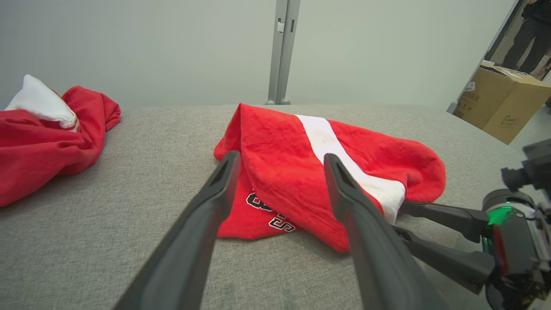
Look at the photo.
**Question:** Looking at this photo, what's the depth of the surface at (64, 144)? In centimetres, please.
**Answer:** around 17.9 centimetres

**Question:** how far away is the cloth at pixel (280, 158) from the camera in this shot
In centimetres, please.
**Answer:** around 20.5 centimetres

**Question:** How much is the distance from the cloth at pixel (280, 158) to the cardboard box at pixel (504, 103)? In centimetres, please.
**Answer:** around 117.4 centimetres

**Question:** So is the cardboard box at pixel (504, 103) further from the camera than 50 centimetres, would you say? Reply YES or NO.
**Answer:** YES

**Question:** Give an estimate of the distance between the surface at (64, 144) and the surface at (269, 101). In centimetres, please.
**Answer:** around 58.3 centimetres

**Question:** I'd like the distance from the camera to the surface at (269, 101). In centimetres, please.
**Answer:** around 71.3 centimetres

